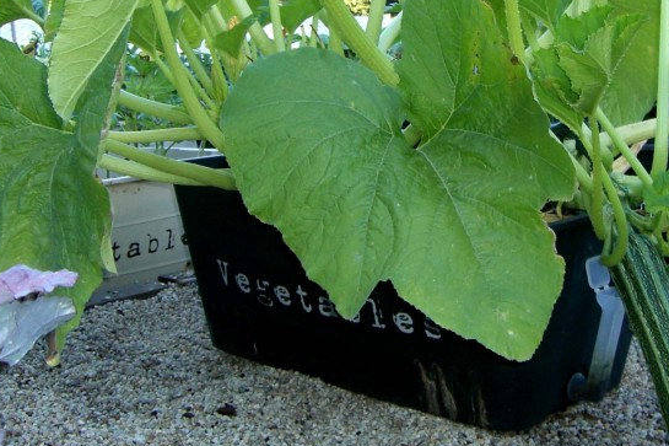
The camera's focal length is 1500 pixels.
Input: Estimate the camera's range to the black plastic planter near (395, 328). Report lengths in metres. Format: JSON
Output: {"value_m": 1.633}
